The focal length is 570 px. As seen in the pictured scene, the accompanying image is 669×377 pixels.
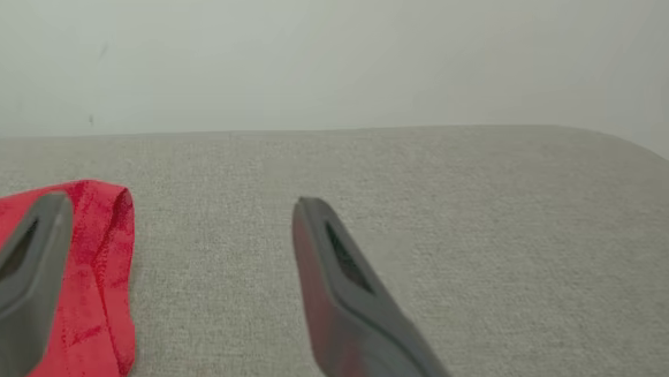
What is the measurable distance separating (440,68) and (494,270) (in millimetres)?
459

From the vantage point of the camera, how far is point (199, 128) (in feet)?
2.297

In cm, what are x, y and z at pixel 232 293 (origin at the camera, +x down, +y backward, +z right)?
(4.8, -25.9, -4.7)

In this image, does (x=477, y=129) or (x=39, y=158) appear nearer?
(x=39, y=158)

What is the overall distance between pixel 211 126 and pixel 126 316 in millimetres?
505

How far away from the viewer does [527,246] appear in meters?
0.326

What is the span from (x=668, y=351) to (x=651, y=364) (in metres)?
0.015

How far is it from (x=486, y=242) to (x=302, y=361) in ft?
0.438

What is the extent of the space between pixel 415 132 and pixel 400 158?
6.2 centimetres

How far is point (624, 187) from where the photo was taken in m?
0.405

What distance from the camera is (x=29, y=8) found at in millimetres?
592

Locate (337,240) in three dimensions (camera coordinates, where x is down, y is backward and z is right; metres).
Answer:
(0.009, -0.098, 0.000)

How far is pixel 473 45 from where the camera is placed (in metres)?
0.714

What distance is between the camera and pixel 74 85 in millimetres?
645

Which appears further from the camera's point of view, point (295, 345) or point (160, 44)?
point (160, 44)

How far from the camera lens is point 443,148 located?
17.11 inches

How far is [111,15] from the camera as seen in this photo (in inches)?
24.20

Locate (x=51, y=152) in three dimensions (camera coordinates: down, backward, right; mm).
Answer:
(-26, -381, -206)

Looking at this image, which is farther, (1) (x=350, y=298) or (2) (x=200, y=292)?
(2) (x=200, y=292)

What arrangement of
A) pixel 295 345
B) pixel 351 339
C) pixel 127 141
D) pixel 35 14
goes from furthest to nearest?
pixel 35 14
pixel 127 141
pixel 295 345
pixel 351 339

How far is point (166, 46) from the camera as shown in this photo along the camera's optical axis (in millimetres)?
645

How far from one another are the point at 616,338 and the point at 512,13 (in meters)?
0.510

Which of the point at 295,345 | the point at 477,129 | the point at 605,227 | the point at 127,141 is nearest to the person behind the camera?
the point at 295,345
